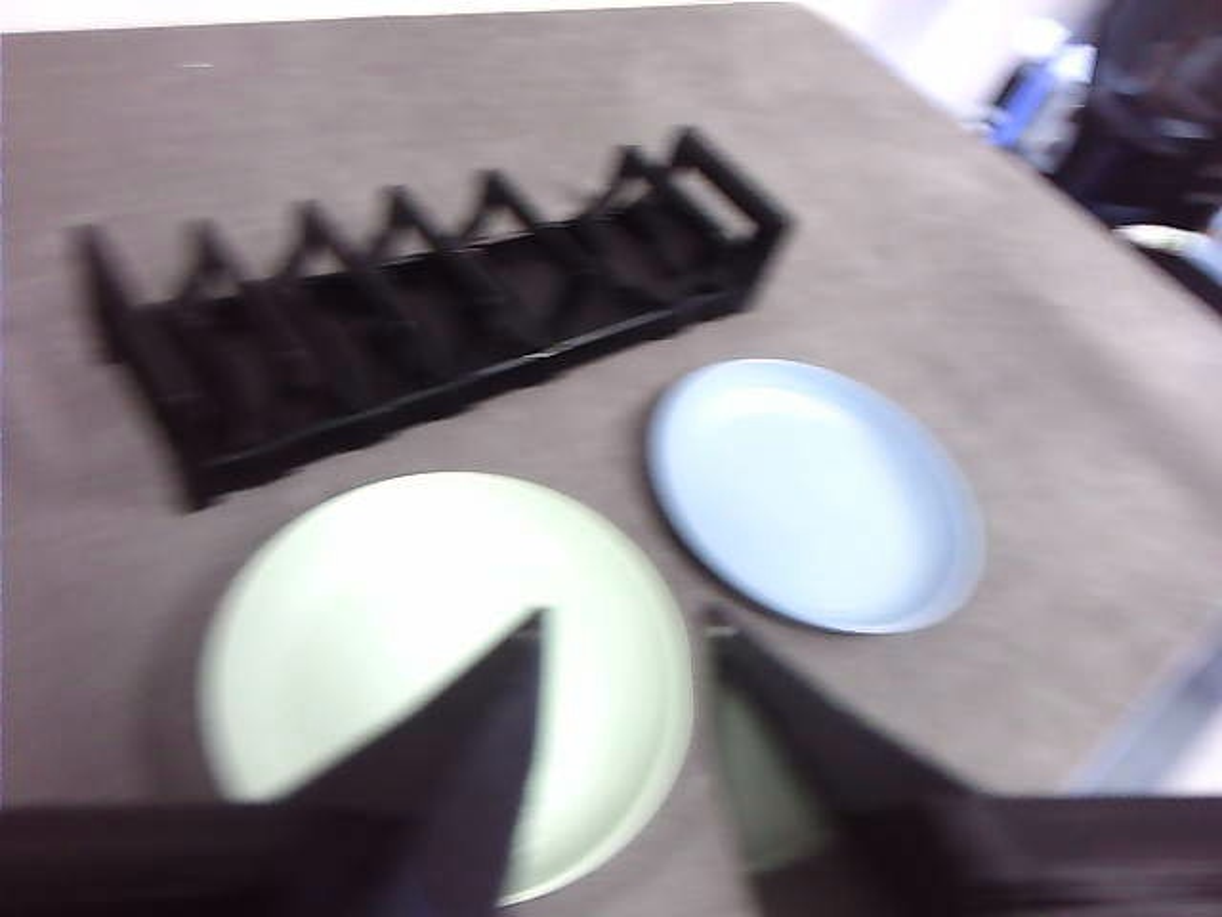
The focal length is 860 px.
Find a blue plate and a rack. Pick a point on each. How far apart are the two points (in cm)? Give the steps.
Blue plate: pixel (816, 490), depth: about 53.2 cm
Rack: pixel (430, 306), depth: about 51.6 cm
Offset in the image plane: about 25.8 cm
Depth offset = 53.2 - 51.6 = 1.6 cm
Distance = sqrt(offset in the image plane^2 + depth offset^2) = sqrt(25.8^2 + 1.6^2) = 25.8 cm
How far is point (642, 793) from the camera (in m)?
0.36
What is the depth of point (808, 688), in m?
0.10
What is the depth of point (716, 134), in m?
0.79
